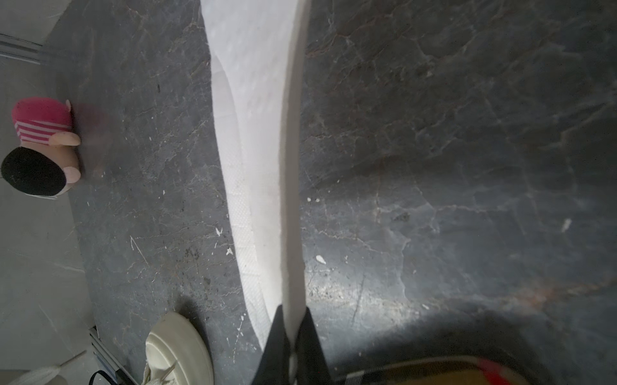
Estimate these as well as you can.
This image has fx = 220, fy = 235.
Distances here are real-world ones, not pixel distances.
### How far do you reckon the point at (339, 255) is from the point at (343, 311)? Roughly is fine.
4 cm

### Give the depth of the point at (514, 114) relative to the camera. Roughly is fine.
10 cm

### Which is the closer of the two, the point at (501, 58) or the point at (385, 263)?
The point at (501, 58)

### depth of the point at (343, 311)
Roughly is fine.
17 cm

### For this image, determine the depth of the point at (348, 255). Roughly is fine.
16 cm

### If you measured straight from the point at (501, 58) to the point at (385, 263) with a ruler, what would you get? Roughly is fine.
12 cm

